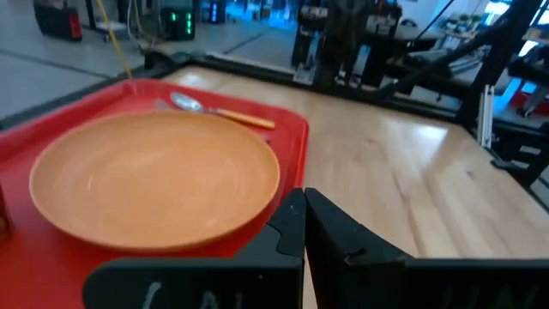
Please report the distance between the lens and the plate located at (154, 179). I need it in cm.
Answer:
Somewhere near 31.6 cm.
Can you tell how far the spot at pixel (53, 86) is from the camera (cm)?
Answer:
About 235.2 cm from the camera.
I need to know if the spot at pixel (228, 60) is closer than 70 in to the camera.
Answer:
yep
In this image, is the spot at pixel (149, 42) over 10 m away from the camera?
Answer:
nope
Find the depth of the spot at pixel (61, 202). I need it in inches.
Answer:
Close to 9.7 in.
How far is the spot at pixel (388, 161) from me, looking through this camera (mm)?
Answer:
470 mm.
